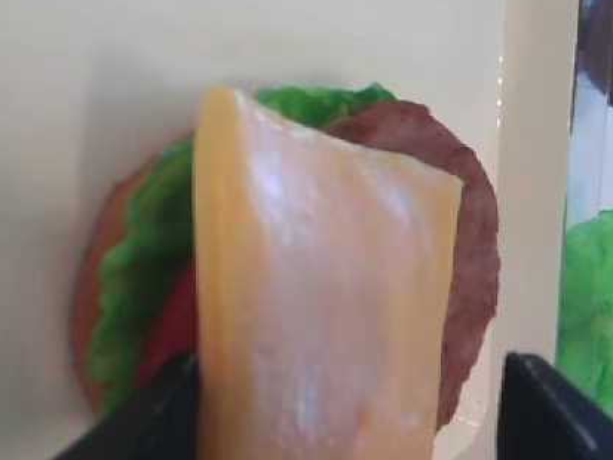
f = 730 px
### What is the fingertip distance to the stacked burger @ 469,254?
2.9in.

